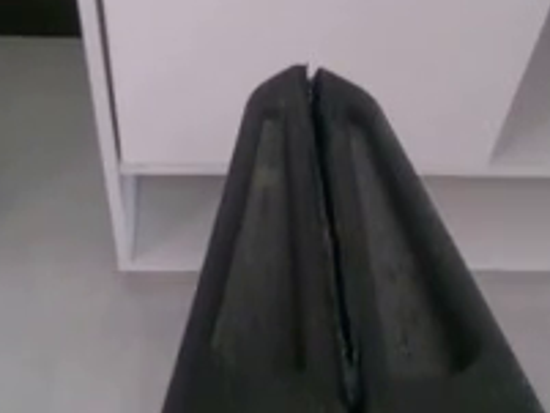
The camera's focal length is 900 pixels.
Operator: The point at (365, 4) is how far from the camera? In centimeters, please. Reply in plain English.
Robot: The picture puts the point at (365, 4) at a depth of 51.4 cm.
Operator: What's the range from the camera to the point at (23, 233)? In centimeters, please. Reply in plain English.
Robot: The picture puts the point at (23, 233) at a depth of 76.3 cm.
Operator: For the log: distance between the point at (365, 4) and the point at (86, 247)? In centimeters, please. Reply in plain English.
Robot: Taking depth into account, the point at (365, 4) and the point at (86, 247) are 36.0 cm apart.
